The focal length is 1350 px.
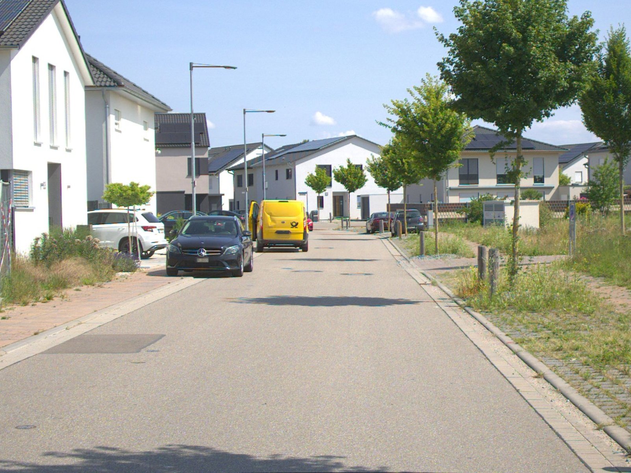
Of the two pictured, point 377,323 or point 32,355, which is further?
point 377,323

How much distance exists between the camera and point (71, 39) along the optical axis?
3897 centimetres

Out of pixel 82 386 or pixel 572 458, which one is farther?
pixel 82 386

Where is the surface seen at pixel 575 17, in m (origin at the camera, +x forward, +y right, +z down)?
(22.40, 4.33, -3.61)

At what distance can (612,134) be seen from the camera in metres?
35.3

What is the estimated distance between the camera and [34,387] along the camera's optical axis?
11.9 meters

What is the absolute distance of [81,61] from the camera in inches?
1588

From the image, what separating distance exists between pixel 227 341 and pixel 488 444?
7.36 m

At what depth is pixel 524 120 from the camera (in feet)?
71.9

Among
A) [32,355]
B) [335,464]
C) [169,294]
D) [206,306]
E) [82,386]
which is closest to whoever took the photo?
[335,464]

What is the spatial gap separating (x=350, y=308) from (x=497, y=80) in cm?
431

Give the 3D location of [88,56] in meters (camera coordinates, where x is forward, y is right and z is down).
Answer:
(41.01, -6.87, -5.40)

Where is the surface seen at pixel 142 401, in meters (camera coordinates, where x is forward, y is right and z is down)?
(10.97, -1.40, 1.32)

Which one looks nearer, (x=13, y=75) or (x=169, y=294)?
(x=169, y=294)

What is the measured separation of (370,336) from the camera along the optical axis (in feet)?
54.3

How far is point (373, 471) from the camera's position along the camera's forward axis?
804 centimetres

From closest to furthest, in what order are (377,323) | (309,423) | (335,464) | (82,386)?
(335,464)
(309,423)
(82,386)
(377,323)

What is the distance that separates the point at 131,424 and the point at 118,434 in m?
0.51

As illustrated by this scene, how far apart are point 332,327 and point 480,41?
20.6 ft

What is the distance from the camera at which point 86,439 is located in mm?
9033

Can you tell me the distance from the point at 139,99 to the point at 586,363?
4017 centimetres

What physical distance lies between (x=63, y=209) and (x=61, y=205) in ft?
4.16

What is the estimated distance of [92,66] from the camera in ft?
136
